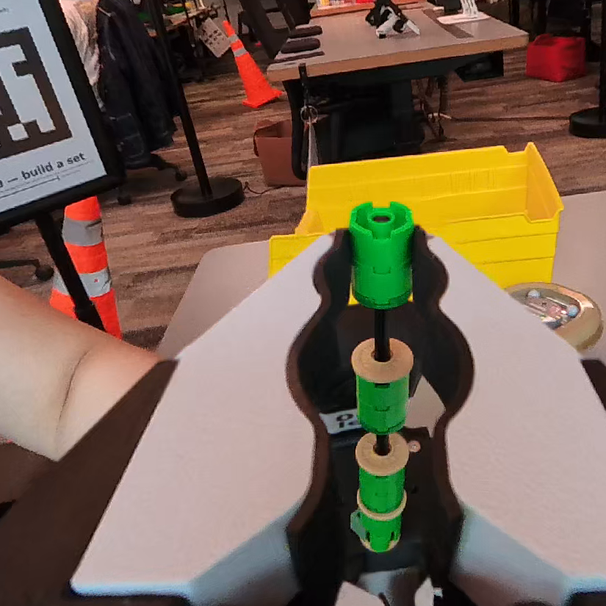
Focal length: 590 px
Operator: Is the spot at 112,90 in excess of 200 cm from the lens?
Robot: yes
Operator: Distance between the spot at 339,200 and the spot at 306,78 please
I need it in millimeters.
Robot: 1059 mm
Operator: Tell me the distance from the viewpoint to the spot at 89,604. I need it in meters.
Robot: 0.067 m
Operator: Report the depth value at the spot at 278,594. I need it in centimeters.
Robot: 7.3 cm
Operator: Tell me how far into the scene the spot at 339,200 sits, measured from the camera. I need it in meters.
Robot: 0.764 m
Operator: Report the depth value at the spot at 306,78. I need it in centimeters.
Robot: 169.2 cm
